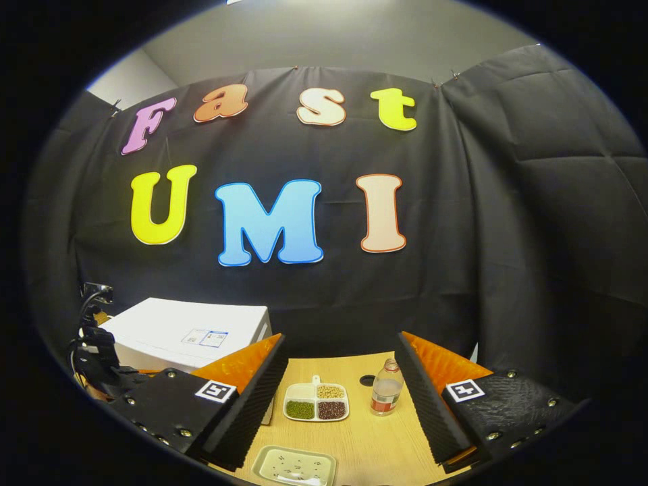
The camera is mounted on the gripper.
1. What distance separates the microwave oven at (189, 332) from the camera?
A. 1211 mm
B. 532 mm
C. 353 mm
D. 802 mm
C
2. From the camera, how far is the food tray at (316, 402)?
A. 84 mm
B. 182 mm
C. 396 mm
C
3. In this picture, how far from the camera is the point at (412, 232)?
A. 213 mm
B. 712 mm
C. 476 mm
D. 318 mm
B
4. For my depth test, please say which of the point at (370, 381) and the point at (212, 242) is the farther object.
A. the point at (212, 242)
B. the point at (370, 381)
A
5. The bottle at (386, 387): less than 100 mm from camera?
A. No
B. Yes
A
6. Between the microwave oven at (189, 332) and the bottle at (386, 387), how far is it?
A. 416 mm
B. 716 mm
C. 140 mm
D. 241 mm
A
